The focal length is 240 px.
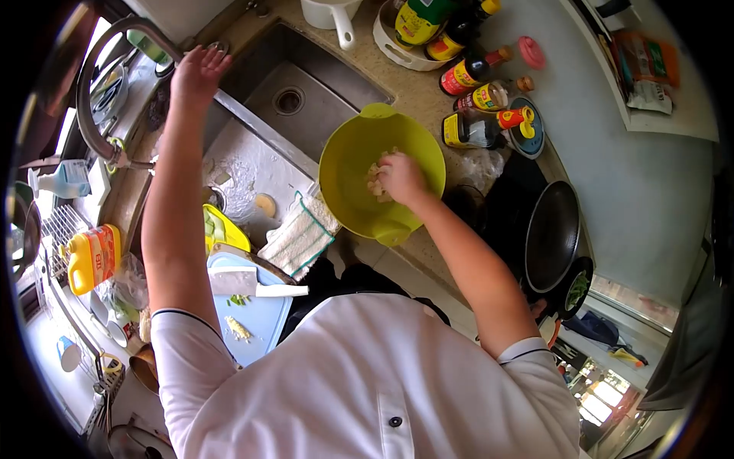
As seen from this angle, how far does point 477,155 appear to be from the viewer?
52.8 centimetres

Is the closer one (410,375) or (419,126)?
(410,375)

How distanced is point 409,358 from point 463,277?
0.159 m

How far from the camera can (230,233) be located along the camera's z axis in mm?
536

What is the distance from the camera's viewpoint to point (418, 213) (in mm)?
398

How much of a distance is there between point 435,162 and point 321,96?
0.467m

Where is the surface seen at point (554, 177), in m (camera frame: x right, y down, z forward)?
(0.635, -0.168, 0.620)

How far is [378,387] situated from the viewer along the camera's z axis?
20.3 centimetres

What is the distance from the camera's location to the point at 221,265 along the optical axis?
457 millimetres

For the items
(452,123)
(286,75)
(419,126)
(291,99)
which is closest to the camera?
(419,126)

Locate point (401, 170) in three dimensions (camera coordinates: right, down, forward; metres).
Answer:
(0.054, -0.099, 0.411)

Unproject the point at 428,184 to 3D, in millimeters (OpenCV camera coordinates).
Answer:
(111, -82, 451)

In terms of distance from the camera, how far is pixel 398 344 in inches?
10.60

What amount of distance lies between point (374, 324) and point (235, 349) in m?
0.451

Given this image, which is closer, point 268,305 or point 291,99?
point 268,305

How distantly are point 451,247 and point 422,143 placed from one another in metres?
0.208

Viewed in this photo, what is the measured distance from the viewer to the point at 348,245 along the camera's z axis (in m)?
1.283

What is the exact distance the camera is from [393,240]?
0.448 m

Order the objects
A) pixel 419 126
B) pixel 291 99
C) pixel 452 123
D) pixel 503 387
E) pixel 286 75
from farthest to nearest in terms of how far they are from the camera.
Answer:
pixel 291 99 > pixel 286 75 > pixel 452 123 > pixel 419 126 > pixel 503 387

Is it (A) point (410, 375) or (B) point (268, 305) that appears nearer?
(A) point (410, 375)

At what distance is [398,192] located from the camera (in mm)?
419

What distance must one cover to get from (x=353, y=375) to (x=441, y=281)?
0.425 meters

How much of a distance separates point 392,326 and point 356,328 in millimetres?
51
